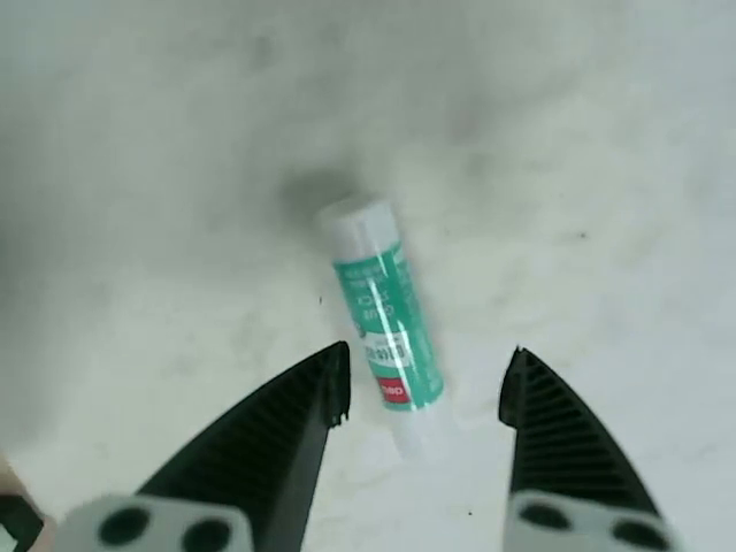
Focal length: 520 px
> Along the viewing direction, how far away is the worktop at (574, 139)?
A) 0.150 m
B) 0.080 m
A
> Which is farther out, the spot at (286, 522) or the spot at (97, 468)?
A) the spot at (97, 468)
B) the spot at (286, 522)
A
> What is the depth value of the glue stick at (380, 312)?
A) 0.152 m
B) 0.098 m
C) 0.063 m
A
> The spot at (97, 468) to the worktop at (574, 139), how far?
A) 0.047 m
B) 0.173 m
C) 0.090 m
B
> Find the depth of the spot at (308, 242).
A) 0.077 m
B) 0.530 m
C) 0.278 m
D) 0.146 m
D
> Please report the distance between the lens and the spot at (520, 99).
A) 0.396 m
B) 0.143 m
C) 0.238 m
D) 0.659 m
B
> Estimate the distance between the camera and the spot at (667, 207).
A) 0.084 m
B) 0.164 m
B
